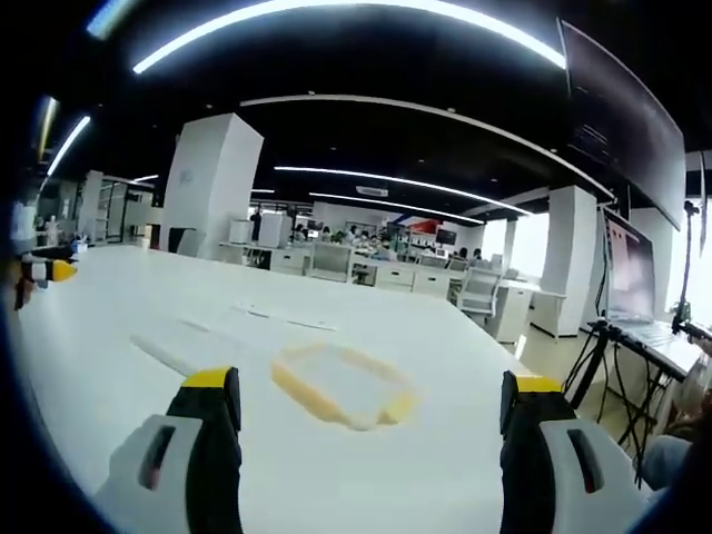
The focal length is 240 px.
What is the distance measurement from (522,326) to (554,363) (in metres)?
0.713

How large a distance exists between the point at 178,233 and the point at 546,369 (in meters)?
4.661

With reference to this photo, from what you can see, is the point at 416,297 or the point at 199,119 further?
the point at 199,119

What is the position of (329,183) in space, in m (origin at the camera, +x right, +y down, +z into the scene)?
(-0.877, -1.993, 5.003)

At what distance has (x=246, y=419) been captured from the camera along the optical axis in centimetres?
20.6

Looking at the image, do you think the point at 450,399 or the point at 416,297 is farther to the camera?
the point at 416,297

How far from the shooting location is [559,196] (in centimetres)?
320.8

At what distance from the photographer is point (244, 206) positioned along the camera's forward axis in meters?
3.390

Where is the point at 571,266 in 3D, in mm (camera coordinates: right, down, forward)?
(3382, -79, 2840)

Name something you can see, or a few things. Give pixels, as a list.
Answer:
- white table (122, 356)

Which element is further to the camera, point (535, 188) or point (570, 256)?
point (535, 188)

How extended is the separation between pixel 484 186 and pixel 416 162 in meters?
1.695

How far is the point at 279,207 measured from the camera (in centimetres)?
521.3

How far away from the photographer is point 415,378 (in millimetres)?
373

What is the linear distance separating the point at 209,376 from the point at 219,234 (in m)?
3.498

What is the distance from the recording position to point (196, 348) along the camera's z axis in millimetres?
315

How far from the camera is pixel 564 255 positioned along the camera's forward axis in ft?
9.909

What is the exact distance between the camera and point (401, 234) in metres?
5.020
